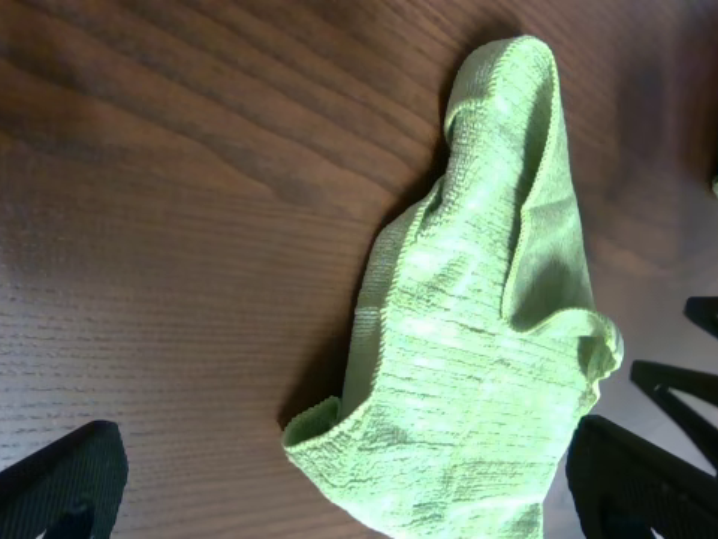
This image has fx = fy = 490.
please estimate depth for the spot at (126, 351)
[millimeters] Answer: 170
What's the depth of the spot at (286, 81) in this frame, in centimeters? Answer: 18.0
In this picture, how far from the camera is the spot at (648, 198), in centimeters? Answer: 39.1
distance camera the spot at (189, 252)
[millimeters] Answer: 175
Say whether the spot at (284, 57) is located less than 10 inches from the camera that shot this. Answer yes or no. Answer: Yes.
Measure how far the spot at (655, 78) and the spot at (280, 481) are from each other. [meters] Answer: 0.362
